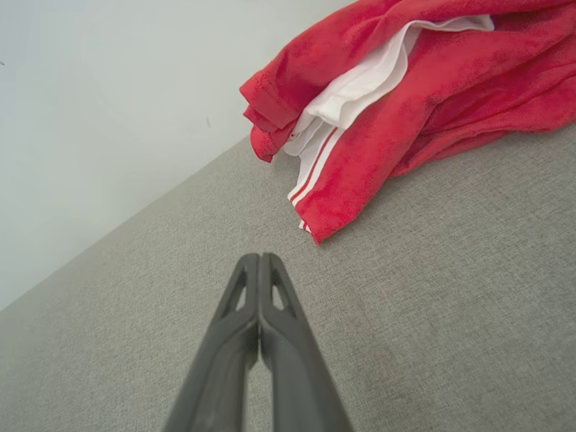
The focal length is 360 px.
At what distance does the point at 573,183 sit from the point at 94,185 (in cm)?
63.9

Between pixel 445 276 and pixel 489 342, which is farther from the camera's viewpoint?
pixel 445 276

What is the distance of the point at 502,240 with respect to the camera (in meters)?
0.178

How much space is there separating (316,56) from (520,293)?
16.0 centimetres

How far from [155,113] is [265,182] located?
32.8 centimetres

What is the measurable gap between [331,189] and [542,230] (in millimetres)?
109

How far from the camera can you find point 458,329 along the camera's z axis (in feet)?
0.537

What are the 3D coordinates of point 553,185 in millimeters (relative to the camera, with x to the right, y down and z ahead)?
(132, -15, 183)

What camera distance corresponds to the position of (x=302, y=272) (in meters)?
0.224

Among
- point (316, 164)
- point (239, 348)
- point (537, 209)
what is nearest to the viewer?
point (239, 348)

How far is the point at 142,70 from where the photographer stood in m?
0.515

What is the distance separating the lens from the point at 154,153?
0.590m

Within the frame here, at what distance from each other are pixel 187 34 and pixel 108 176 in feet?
0.881

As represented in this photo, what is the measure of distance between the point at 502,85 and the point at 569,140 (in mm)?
45

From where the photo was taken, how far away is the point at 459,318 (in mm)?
166

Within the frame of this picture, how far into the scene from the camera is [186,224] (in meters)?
0.343

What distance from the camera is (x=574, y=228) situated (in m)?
0.166

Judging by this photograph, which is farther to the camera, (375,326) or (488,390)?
(375,326)

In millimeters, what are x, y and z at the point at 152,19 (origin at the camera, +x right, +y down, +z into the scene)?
(-184, -267, 480)

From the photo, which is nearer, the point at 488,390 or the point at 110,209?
the point at 488,390

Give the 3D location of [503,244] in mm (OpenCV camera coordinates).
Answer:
(104, 14, 176)

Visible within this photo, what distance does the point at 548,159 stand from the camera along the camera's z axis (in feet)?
0.635

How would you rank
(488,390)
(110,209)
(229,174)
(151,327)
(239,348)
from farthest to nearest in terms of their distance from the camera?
(110,209) → (229,174) → (151,327) → (488,390) → (239,348)
